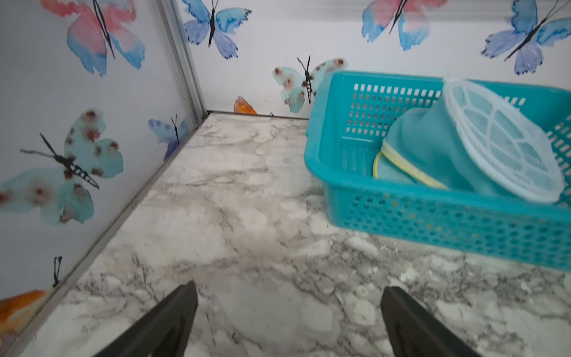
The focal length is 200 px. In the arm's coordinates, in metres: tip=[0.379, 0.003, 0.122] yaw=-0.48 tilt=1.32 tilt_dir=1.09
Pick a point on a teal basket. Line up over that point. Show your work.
Teal basket: at (510, 228)
Going straight down, the gripper lands at: (286, 351)
Offset right in the picture ≈ 0.188 m
Offset up in the picture ≈ 0.064 m
Picture right, in the arm's axes = (cos(yaw), sin(yaw)) = (cos(-0.48), sin(-0.48)) = (0.887, -0.462)
Picture up, in the arm's axes = (-sin(yaw), cos(yaw)) = (0.462, 0.887)
Move = offset right × picture right + offset up × picture up = 0.188 × (0.887, -0.462) + 0.064 × (0.462, 0.887) = (0.196, -0.030) m
Target = tip + move = (0.379, 0.003) + (0.196, -0.030) = (0.575, -0.027) m
Length of the move = √(0.196² + (-0.030)²) = 0.198 m
Lined up before moving (within 0.02 m)? 0.198 ≥ 0.02, so no
